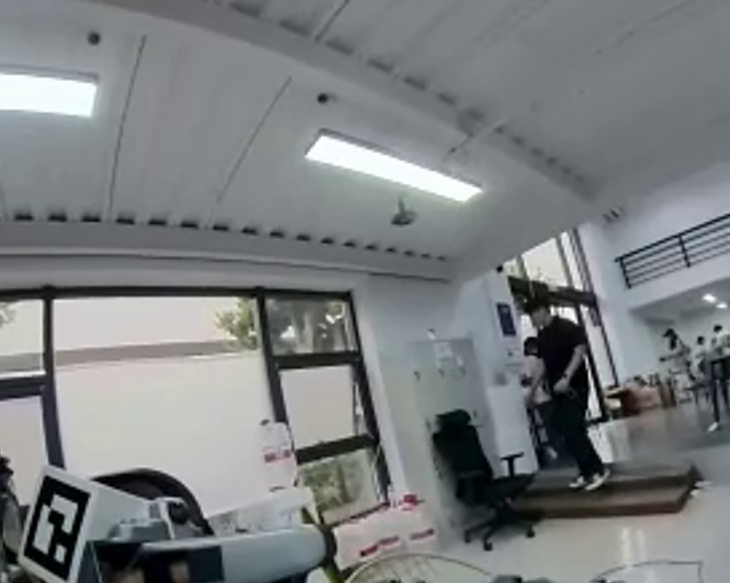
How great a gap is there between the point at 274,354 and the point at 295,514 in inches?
62.99

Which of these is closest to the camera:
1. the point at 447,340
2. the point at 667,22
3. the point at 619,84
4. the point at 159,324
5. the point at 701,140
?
the point at 667,22

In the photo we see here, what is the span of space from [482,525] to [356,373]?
199.8 centimetres

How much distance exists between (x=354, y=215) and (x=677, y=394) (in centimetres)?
446.9

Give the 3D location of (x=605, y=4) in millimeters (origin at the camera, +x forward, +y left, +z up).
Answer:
(1744, -1102, 1603)

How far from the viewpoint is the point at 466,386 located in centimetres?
415.0

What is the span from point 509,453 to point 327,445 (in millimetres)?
1926

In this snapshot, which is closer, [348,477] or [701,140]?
[701,140]

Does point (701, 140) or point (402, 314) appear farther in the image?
point (402, 314)

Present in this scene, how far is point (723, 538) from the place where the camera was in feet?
4.413

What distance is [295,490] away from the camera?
2767 millimetres

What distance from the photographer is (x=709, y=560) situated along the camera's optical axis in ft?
4.004

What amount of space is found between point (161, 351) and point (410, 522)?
253.0 cm

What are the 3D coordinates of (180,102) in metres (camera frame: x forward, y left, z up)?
(2.305, 1.052, 1.040)

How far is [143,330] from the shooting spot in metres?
3.514

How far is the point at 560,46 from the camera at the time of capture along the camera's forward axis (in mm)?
2056

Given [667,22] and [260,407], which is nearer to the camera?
[667,22]

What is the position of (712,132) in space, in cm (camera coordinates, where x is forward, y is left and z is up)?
(254.2, -270.8, 152.0)

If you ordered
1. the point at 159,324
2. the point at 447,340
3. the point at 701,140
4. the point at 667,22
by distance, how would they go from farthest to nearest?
the point at 447,340 → the point at 159,324 → the point at 701,140 → the point at 667,22

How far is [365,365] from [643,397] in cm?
354.1

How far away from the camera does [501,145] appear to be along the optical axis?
2743mm

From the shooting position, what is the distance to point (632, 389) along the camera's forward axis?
4.281 meters

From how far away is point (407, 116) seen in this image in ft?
7.701
